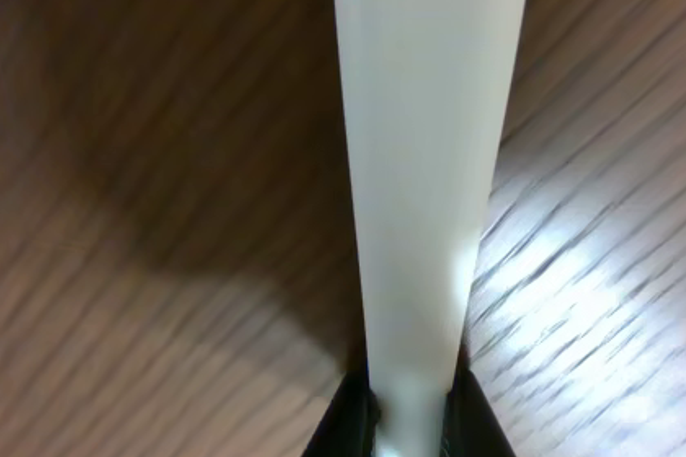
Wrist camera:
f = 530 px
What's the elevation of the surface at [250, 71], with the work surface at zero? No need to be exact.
0 centimetres
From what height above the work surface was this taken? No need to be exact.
7 centimetres
